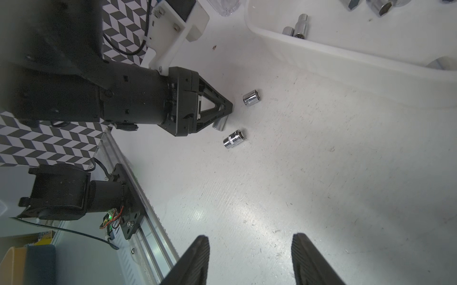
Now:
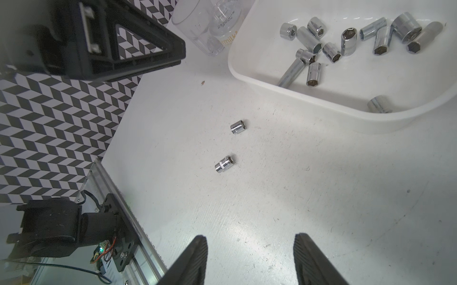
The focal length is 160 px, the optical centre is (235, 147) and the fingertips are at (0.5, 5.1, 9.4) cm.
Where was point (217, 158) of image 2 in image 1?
[226, 132]
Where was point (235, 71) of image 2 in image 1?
[252, 24]
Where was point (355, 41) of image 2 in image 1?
out of view
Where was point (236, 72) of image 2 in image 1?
[252, 25]
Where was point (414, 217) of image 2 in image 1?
out of view
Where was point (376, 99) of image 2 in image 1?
[438, 61]
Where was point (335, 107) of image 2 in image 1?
[377, 63]
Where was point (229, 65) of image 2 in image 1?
[246, 17]
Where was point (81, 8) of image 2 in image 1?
out of view
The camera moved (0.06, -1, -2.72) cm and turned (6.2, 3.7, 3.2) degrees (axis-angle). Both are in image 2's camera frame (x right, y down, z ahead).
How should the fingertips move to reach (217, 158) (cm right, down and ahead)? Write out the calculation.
Match in image 1: (226, 132)
Lens distortion: small
With the camera's turn undone = (226, 132) rotated by (-6.2, -3.7, -3.2) degrees = (215, 150)
Parallax in y = 150 − 158 = -8 px, too small to triangulate
Depth ≈ 27.4 cm
Right of the camera = (x − centre x) × depth ÷ focal length = (217 − 235) × 27.4 ÷ 160 = -3.1 cm
Down from the camera = (y − centre y) × depth ÷ focal length = (158 − 147) × 27.4 ÷ 160 = 1.9 cm
Offset = (right, down, depth) − fingertips = (-3.1, 1.9, 27.4) − (0.5, 5.1, 9.4) = (-3.6, -3.2, 18.0) cm
Between the fingers? no
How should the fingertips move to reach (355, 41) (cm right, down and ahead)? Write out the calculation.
Match in image 1: out of view, so can't triangulate
Depth ≈ 19.6 cm
Right of the camera ≈ 14.6 cm
Down from the camera ≈ -12.2 cm
Offset = (right, down, depth) − fingertips = (14.6, -12.2, 19.6) − (0.5, 5.1, 9.4) = (14.1, -17.3, 10.2) cm
Between the fingers? no
